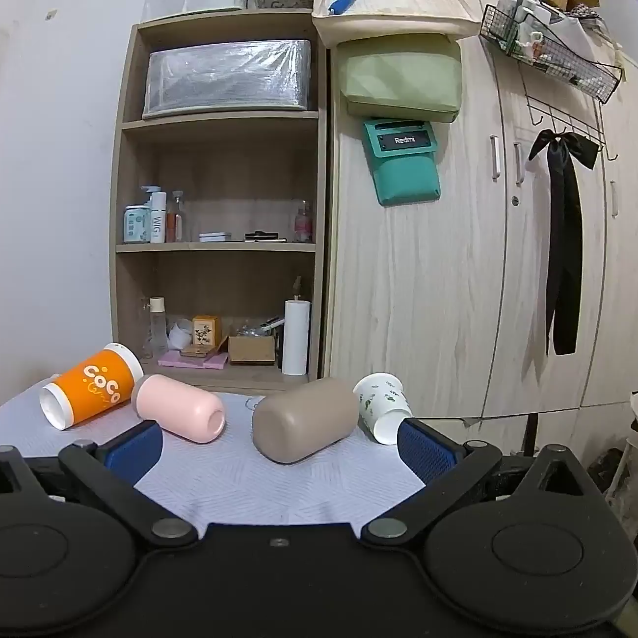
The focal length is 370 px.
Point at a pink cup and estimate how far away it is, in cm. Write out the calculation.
Position in the image: (186, 411)
Endpoints: (169, 431), (187, 384)
Size in pixels = sqrt((187 - 169)^2 + (431 - 384)^2) = 50 px
True size: about 5.9 cm
Distance = focal length * true size / size in pixels = 370 * 5.9 / 50 = 43.7 cm
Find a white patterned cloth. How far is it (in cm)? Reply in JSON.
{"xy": [219, 481], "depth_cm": 34.3}
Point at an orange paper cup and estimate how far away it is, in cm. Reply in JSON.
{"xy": [101, 382], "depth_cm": 43.4}
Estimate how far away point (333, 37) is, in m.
0.514
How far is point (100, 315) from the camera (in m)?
1.182
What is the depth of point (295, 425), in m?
0.354
